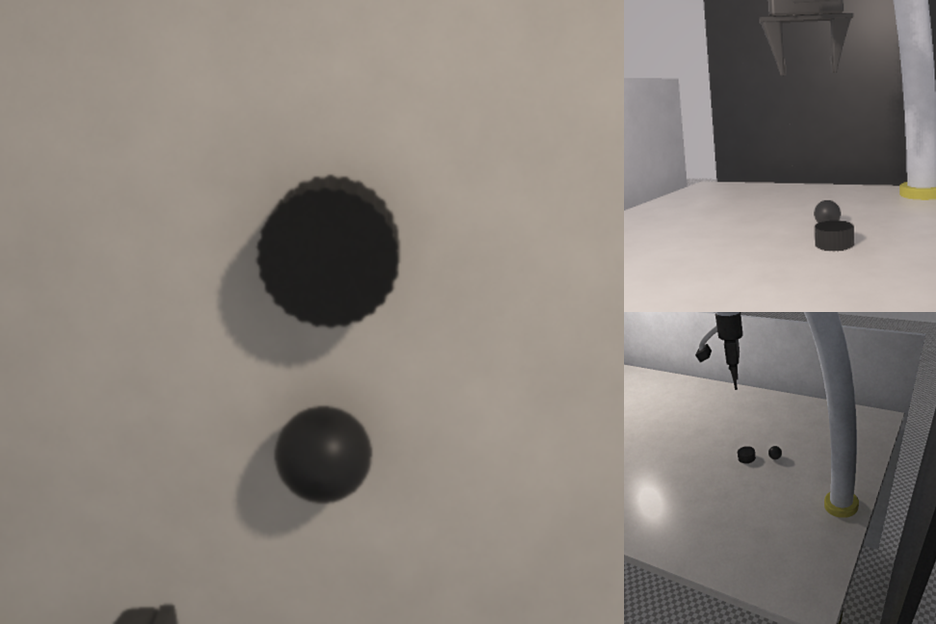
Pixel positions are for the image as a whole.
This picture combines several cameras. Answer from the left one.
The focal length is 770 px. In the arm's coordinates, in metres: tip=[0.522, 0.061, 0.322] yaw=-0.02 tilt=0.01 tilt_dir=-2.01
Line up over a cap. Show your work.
Cap: pixel (329, 252)
Spot straight below the gripper: (398, 217)
Error right in the image ≈ -0.027 m
Error up in the image ≈ -0.007 m
Image right, in the arm's axes = (cos(yaw), sin(yaw)) = (cos(-0.02), sin(-0.02)) = (1.000, -0.020)
Image up, in the arm's axes = (-sin(yaw), cos(yaw)) = (0.020, 1.000)
Move = error right × image right + error up × image up = -0.027 × (1.000, -0.020) + (-0.007) × (0.020, 1.000) = (-0.027, -0.006) m
Target = tip + move = (0.522, 0.061) + (-0.027, -0.006) = (0.495, 0.055) m
Distance to move = √((-0.027)² + (-0.006)²) = 0.028 m
Lined up already (within 0.02 m)? 0.028 ≥ 0.02, so no
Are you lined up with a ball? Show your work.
Ball: pixel (324, 454)
Spot straight below the gripper: (398, 217)
Error right in the image ≈ -0.033 m
Error up in the image ≈ -0.088 m
Image right, in the arm's axes = (cos(yaw), sin(yaw)) = (cos(-0.02), sin(-0.02)) = (1.000, -0.020)
Image up, in the arm's axes = (-sin(yaw), cos(yaw)) = (0.020, 1.000)
Move = error right × image right + error up × image up = -0.033 × (1.000, -0.020) + (-0.088) × (0.020, 1.000) = (-0.035, -0.087) m
Target = tip + move = (0.522, 0.061) + (-0.035, -0.087) = (0.487, -0.026) m
Distance to move = √((-0.035)² + (-0.087)²) = 0.094 m
Lined up (within 0.02 m)? 0.094 ≥ 0.02, so no
